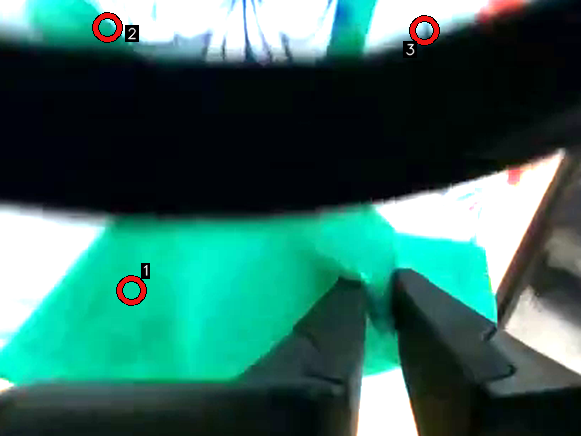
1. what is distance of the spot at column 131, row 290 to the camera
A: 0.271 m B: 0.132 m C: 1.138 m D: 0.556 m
A: 0.271 m
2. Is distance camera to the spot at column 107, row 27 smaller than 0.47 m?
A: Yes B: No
A: Yes
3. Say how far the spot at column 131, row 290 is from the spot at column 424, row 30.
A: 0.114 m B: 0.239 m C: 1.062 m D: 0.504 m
B: 0.239 m
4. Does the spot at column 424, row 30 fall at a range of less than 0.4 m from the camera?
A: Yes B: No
A: Yes
